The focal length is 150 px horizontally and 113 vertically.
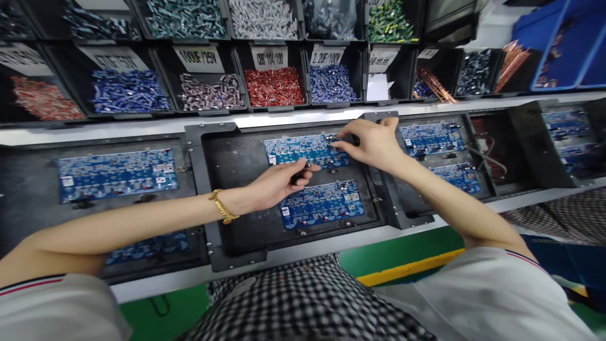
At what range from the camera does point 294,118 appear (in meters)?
0.29

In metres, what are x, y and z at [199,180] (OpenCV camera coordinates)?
(-0.149, 0.018, 0.218)

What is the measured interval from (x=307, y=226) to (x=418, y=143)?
348mm

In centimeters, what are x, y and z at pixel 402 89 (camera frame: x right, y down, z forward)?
(23.8, -25.4, 34.7)

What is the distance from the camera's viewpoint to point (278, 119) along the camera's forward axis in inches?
11.19

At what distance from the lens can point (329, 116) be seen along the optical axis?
30.5 cm

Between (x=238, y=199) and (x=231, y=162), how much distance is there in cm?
12.0

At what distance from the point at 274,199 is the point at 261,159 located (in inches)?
4.50

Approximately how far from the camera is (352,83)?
31.6 centimetres

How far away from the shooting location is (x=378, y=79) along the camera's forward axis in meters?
0.49

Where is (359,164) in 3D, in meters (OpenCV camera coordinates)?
(0.121, -0.018, 0.306)

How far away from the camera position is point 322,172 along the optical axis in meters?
0.29

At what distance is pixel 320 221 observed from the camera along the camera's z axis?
28.1 cm

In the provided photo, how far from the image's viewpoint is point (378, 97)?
499 mm

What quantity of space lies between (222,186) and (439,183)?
14.37 inches

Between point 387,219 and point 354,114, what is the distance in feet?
0.97

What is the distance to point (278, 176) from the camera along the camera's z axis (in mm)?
197

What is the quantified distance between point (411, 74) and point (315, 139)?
0.27 meters
